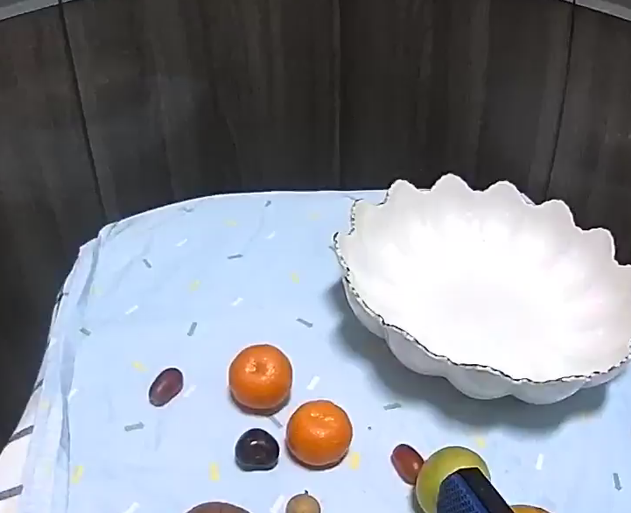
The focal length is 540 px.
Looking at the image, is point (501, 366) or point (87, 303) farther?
point (87, 303)

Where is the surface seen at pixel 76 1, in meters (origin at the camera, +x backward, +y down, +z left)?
(-0.523, -0.302, 0.256)

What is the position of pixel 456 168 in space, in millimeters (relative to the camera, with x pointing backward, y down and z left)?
(-785, -133, -214)

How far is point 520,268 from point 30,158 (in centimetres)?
55.8

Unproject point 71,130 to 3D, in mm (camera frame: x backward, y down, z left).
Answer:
(-589, -158, 286)

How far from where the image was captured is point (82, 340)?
43.0 centimetres

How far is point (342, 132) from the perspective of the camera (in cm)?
93.1

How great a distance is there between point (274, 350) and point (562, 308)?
289 millimetres

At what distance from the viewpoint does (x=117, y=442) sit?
1.151 ft

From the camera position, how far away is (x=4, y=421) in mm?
669

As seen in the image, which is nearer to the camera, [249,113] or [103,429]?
[103,429]

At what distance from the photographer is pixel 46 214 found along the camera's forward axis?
0.607m

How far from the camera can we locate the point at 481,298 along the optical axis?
0.501 meters

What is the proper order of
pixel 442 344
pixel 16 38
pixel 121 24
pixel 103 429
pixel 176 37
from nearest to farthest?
pixel 103 429 → pixel 442 344 → pixel 16 38 → pixel 121 24 → pixel 176 37

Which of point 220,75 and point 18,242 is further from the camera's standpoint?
point 220,75

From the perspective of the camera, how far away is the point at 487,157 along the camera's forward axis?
73.5cm

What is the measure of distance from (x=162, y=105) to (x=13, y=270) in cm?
28.8

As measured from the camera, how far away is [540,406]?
1.299 feet

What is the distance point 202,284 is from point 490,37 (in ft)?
1.619

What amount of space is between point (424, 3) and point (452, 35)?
0.061 metres

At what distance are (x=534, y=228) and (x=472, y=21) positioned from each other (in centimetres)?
30.8

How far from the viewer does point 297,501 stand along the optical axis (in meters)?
0.306

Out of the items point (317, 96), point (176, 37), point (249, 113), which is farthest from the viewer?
point (317, 96)
